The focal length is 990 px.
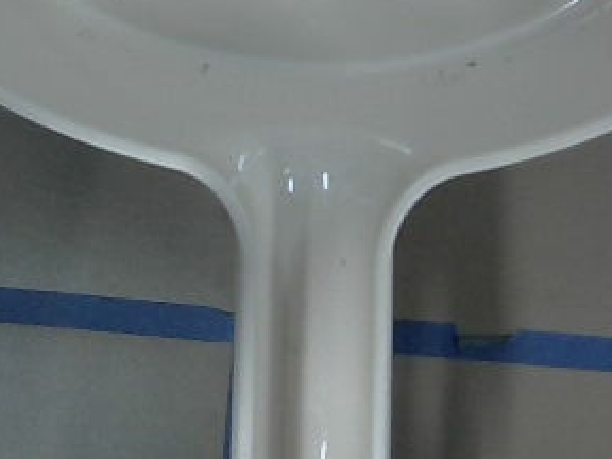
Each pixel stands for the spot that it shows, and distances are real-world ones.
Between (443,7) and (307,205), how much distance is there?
2.80 inches

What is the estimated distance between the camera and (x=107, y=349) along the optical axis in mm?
266

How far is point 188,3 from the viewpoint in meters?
0.24

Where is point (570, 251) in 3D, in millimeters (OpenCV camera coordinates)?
(68, 6, 260)

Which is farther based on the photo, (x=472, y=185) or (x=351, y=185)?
(x=472, y=185)

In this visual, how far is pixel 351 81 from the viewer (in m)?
0.24

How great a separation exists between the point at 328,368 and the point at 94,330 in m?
0.10

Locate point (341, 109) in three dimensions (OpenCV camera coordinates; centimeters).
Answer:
(0.8, -2.8, 22.6)

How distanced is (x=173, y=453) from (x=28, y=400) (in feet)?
0.14

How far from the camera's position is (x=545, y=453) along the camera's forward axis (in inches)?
10.88

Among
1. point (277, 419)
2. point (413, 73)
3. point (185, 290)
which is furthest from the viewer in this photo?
point (185, 290)

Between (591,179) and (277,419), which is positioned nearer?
(277,419)

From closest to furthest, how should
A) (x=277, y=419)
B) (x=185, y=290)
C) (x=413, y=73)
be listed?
(x=277, y=419) → (x=413, y=73) → (x=185, y=290)

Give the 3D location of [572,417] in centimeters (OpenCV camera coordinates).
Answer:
(7.2, 5.0, 27.4)

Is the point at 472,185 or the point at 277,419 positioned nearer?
the point at 277,419

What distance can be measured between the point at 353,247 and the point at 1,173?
105 millimetres

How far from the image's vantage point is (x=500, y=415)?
27.3cm

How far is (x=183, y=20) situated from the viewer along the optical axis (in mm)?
239

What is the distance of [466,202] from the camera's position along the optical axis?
255 millimetres

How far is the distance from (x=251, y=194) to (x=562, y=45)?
0.286ft

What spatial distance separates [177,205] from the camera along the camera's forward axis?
10.02 inches

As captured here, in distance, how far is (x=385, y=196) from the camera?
204mm
